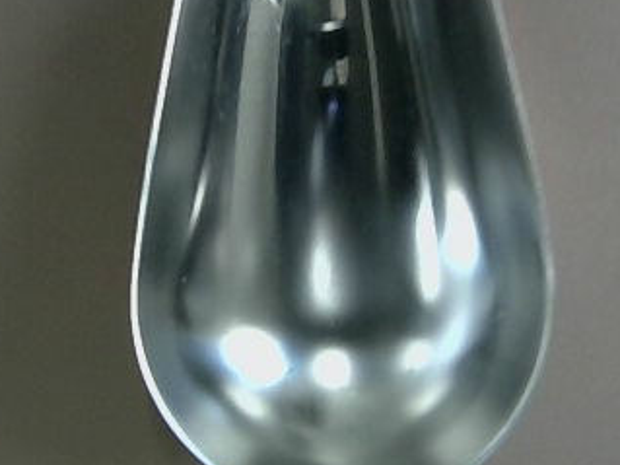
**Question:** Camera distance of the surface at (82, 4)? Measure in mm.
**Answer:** 219 mm.

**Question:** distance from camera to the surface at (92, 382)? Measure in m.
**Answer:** 0.242 m.

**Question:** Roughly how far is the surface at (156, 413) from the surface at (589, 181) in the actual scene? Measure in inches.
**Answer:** 5.1 in.

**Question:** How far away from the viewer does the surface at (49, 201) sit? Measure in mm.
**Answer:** 230 mm.

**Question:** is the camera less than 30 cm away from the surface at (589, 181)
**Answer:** Yes.

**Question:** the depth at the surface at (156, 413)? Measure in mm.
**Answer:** 245 mm.

